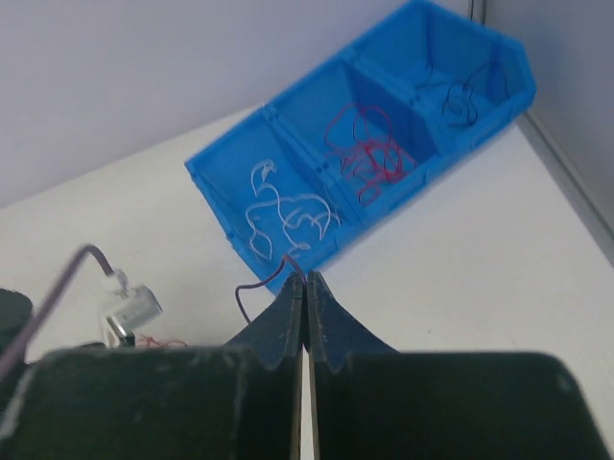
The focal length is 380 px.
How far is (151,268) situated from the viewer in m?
0.639

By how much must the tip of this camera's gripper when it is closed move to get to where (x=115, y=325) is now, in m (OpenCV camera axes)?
(-0.158, 0.057, 0.158)

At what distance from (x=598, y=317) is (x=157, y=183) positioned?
2.373 ft

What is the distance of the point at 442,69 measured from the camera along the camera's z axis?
0.633 metres

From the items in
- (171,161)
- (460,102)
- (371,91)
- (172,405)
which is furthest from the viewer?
(171,161)

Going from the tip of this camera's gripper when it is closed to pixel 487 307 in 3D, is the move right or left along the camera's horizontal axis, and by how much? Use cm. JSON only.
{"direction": "right", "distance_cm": 21.9}

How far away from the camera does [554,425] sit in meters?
0.029

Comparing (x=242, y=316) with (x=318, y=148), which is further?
(x=318, y=148)

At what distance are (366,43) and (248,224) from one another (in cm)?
34.2

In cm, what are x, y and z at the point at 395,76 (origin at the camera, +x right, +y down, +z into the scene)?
(15.5, -28.2, 65.9)

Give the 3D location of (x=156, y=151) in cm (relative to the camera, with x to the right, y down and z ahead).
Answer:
(-31.8, -17.5, 78.1)

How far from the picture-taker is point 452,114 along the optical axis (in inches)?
23.42

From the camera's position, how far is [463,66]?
22.95 inches

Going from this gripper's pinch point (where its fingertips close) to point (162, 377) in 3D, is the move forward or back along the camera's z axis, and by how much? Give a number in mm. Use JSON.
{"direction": "back", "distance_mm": 117}

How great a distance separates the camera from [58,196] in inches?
32.09

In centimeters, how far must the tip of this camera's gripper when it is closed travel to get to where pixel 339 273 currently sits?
38.5

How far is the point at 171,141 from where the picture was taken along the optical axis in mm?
782

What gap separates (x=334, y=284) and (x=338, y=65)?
0.340 m

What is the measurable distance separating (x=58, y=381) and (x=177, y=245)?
2.120 ft

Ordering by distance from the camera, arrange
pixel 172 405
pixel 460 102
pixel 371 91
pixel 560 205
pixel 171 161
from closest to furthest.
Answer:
pixel 172 405, pixel 560 205, pixel 371 91, pixel 460 102, pixel 171 161

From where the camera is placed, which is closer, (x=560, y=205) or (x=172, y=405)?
(x=172, y=405)

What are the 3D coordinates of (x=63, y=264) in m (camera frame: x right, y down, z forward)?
(-0.467, 0.057, 0.708)

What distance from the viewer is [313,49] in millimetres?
675

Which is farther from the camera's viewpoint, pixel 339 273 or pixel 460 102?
pixel 460 102

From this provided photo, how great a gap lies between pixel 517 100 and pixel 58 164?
87.1 centimetres

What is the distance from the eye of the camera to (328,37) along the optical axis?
0.661 meters

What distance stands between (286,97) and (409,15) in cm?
23.9
